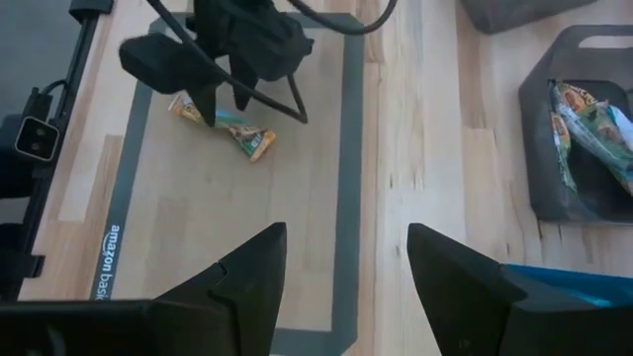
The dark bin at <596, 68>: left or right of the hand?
right
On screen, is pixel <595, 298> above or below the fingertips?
below
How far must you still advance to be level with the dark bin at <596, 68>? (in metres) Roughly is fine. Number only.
0.29
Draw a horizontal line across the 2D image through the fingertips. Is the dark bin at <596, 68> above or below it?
above
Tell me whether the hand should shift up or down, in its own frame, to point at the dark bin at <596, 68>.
up
